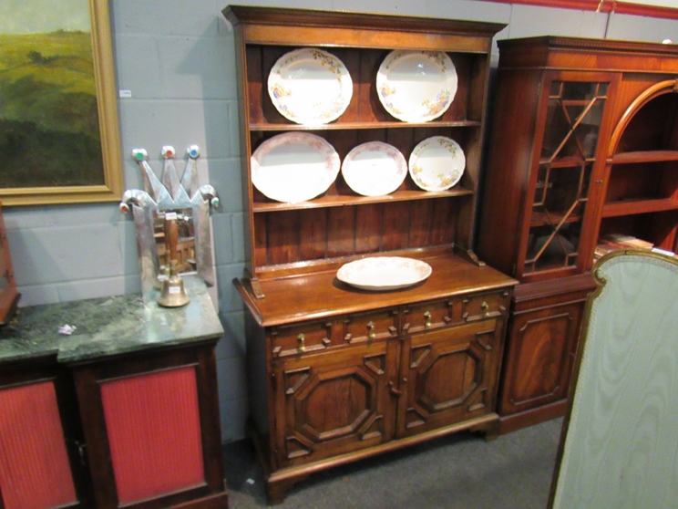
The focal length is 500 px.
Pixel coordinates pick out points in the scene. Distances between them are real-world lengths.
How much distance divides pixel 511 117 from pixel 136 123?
1.59m

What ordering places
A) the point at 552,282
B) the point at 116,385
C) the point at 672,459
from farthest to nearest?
the point at 552,282
the point at 116,385
the point at 672,459

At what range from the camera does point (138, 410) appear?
1.76m

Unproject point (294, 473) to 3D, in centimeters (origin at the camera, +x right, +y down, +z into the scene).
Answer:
(-18, 90, 207)

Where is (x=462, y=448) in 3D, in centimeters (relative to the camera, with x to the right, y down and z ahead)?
(59, 93, 241)

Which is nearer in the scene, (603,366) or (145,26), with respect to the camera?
(603,366)

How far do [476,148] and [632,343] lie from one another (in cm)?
135

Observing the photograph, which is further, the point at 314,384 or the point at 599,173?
the point at 599,173

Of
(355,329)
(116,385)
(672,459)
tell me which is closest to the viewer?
(672,459)

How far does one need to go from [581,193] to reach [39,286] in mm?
2385

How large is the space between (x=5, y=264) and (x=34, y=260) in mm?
146

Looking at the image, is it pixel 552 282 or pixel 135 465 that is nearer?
pixel 135 465

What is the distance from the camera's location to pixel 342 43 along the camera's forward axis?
1.91 meters

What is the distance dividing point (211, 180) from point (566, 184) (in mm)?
1615

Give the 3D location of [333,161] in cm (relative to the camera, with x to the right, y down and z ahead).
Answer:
(-2, -40, 217)

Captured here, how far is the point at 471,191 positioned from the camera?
2.37 meters

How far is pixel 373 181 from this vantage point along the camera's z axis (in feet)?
7.45

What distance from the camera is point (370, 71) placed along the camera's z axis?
2154 mm

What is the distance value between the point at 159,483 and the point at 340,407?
74 centimetres

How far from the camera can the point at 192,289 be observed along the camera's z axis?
6.81 ft

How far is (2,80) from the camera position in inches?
67.6

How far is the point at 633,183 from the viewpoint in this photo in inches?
114

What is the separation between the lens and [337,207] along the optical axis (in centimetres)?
229
